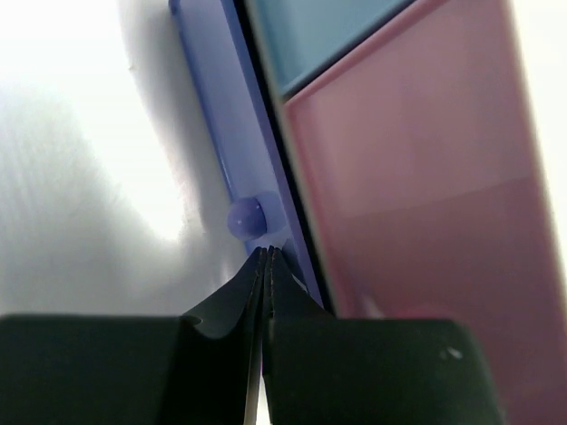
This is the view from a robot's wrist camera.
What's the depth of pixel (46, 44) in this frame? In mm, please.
160 millimetres
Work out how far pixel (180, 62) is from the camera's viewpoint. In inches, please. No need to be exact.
7 inches
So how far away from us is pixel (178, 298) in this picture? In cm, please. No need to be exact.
18 centimetres
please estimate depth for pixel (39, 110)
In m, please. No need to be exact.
0.16 metres
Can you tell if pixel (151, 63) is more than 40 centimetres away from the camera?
nope
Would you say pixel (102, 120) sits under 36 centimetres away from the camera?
yep
